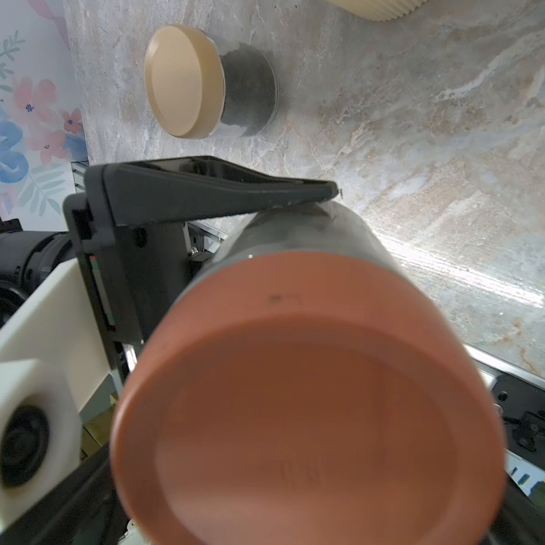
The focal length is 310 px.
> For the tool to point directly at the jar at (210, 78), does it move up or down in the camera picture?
Up
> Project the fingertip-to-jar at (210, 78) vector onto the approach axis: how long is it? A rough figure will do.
0.23 m
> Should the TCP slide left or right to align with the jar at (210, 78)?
Left
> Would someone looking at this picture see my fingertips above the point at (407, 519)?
Yes
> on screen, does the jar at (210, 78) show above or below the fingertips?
Above
